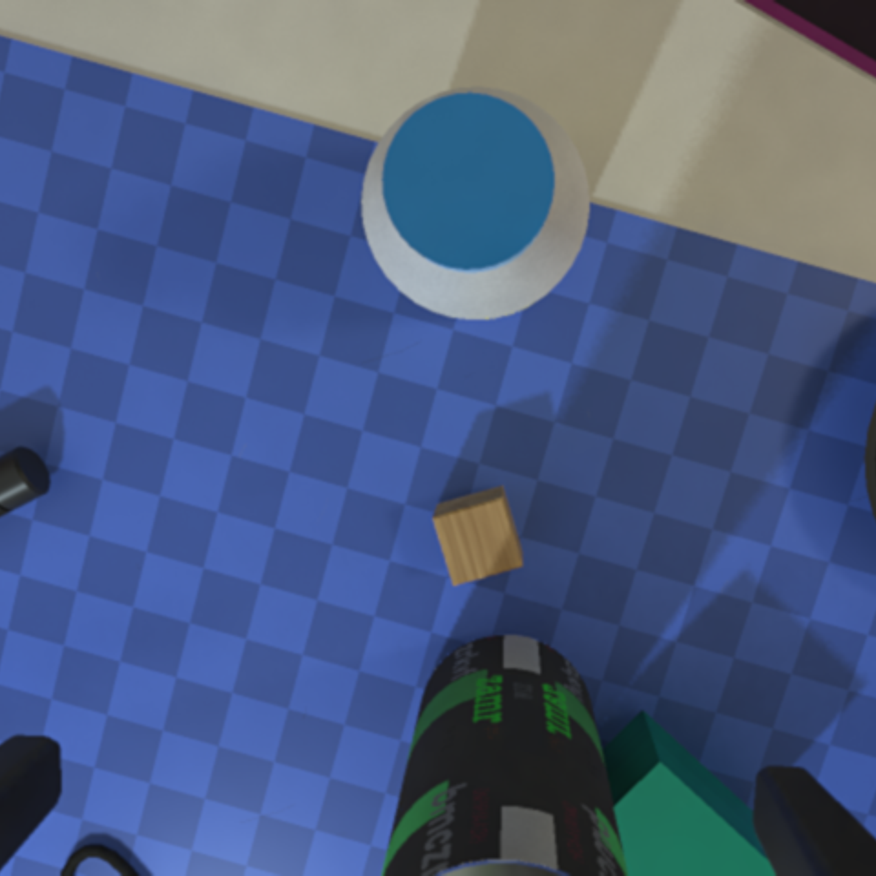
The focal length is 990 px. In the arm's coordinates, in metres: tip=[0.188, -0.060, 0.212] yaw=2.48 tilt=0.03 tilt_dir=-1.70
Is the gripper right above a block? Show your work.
Block: pixel (477, 535)
Spot straight below the gripper: (457, 546)
Offset right in the image ≈ 0.005 m
Offset up in the image ≈ 0.003 m
Image right, in the arm's axes = (cos(yaw), sin(yaw)) = (cos(2.48), sin(2.48)) = (-0.789, 0.614)
Image up, in the arm's axes = (-sin(yaw), cos(yaw)) = (-0.614, -0.789)
Move = offset right × image right + offset up × image up = 0.005 × (-0.789, 0.614) + 0.003 × (-0.614, -0.789) = (-0.006, 0.001) m
New position = tip + move = (0.188, -0.060) + (-0.006, 0.001) = (0.182, -0.059) m
Length of the move = √((-0.006)² + 0.001²) = 0.006 m
Lined up (within 0.02 m)? 0.006 < 0.02, so yes
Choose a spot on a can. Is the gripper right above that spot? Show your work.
Can: pixel (504, 771)
Spot straight below the gripper: (457, 546)
Offset right in the image ≈ 0.015 m
Offset up in the image ≈ -0.030 m
Image right, in the arm's axes = (cos(yaw), sin(yaw)) = (cos(2.48), sin(2.48)) = (-0.789, 0.614)
Image up, in the arm's axes = (-sin(yaw), cos(yaw)) = (-0.614, -0.789)
Move = offset right × image right + offset up × image up = 0.015 × (-0.789, 0.614) + (-0.030) × (-0.614, -0.789) = (0.007, 0.033) m
New position = tip + move = (0.188, -0.060) + (0.007, 0.033) = (0.195, -0.027) m
Length of the move = √(0.007² + 0.033²) = 0.034 m
Lined up (within 0.02 m)? 0.034 ≥ 0.02, so no
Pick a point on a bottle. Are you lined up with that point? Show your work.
Bottle: pixel (475, 203)
Spot straight below the gripper: (457, 546)
Offset right in the image ≈ 0.005 m
Offset up in the image ≈ 0.085 m
Image right, in the arm's axes = (cos(yaw), sin(yaw)) = (cos(2.48), sin(2.48)) = (-0.789, 0.614)
Image up, in the arm's axes = (-sin(yaw), cos(yaw)) = (-0.614, -0.789)
Move = offset right × image right + offset up × image up = 0.005 × (-0.789, 0.614) + 0.085 × (-0.614, -0.789) = (-0.056, -0.064) m
New position = tip + move = (0.188, -0.060) + (-0.056, -0.064) = (0.132, -0.124) m
Length of the move = √((-0.056)² + (-0.064)²) = 0.085 m
Lined up (within 0.02 m)? 0.085 ≥ 0.02, so no
